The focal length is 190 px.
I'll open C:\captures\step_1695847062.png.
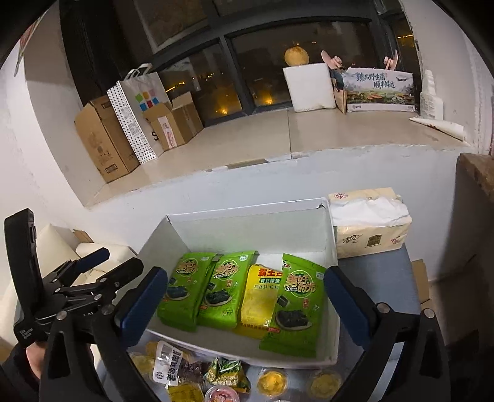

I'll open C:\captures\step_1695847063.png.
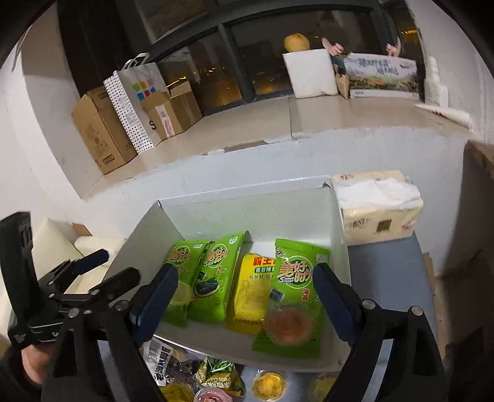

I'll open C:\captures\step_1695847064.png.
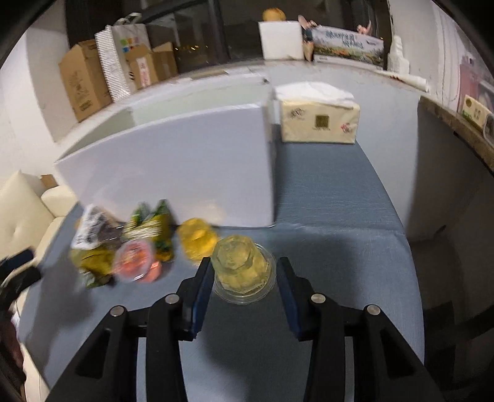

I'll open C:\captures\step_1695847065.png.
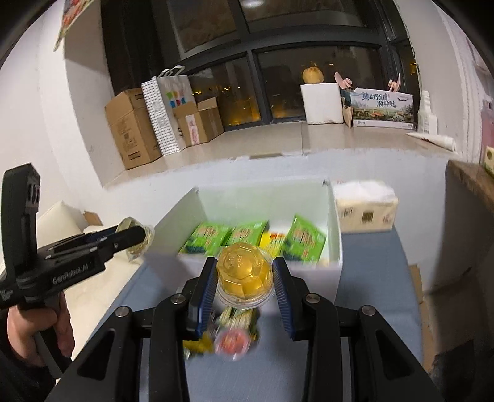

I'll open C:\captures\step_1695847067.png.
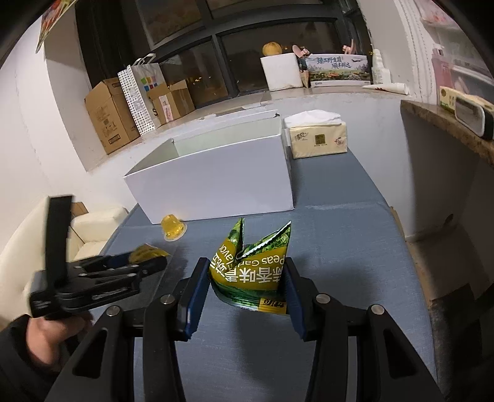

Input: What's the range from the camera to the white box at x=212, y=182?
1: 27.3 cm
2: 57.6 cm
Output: 1
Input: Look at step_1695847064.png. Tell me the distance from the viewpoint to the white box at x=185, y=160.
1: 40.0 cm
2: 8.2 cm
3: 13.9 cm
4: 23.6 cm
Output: 3
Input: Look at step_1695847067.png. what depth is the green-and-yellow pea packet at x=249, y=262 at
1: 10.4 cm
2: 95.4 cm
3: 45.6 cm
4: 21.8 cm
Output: 1
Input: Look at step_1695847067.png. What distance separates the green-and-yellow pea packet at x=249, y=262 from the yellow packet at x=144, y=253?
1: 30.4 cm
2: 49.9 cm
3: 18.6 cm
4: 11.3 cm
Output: 3
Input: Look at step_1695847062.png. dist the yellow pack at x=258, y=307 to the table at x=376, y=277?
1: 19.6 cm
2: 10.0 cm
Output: 1
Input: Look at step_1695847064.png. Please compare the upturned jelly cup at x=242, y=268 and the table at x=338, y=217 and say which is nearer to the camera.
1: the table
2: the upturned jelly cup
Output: 2
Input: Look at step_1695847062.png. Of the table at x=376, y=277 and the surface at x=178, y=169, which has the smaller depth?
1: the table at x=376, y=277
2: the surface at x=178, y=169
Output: 1
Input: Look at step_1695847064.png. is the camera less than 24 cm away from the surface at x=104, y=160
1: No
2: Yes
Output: 2
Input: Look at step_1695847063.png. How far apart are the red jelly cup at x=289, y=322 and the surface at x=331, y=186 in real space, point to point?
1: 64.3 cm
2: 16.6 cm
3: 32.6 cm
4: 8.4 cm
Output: 2
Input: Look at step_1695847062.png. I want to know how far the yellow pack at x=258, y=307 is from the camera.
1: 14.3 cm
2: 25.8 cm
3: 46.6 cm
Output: 2
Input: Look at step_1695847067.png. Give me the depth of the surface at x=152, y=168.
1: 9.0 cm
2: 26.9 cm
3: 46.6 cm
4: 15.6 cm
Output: 2
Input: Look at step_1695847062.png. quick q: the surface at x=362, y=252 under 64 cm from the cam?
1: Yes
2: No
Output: 1
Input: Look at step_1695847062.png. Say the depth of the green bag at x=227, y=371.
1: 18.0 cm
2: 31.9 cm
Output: 1
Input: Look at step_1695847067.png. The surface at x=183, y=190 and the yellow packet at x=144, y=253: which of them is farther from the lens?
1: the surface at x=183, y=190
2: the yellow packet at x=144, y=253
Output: 1
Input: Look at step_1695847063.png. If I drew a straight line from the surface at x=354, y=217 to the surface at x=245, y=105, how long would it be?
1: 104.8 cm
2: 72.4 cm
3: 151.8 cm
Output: 2
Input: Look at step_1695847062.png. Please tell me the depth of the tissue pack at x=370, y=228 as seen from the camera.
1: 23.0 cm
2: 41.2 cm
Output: 1
